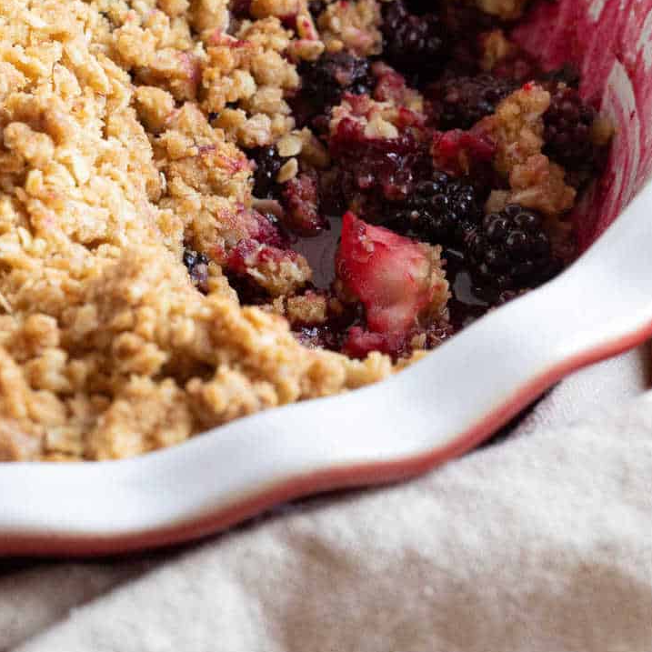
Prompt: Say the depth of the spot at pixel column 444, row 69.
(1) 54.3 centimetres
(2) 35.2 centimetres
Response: 1

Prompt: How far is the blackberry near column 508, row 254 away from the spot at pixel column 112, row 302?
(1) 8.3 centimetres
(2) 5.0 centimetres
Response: 1

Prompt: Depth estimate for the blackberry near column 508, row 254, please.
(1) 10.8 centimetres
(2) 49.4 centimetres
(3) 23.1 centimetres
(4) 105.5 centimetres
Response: 2

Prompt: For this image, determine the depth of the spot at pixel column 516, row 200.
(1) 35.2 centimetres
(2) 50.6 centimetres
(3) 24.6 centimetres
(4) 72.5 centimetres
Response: 2

